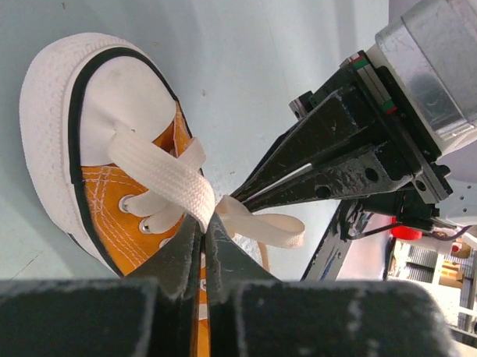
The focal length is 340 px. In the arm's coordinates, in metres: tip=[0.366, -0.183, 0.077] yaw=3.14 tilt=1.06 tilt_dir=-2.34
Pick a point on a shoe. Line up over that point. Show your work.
Shoe: pixel (85, 168)
Spot straight below the gripper: (108, 191)
Offset right in the image ≈ -0.039 m
Offset up in the image ≈ 0.024 m
Image right, in the arm's axes = (cos(yaw), sin(yaw)) = (cos(3.14), sin(3.14)) = (-1.000, 0.002)
Image up, in the arm's axes = (-sin(yaw), cos(yaw)) = (-0.002, -1.000)
Move = offset right × image right + offset up × image up = -0.039 × (-1.000, 0.002) + 0.024 × (-0.002, -1.000) = (0.039, -0.024) m
Target = tip + move = (0.366, -0.183) + (0.039, -0.024) = (0.405, -0.207) m
Length of the move = √(0.039² + (-0.024)²) = 0.046 m
Lined up already (within 0.02 m)? 0.046 ≥ 0.02, so no
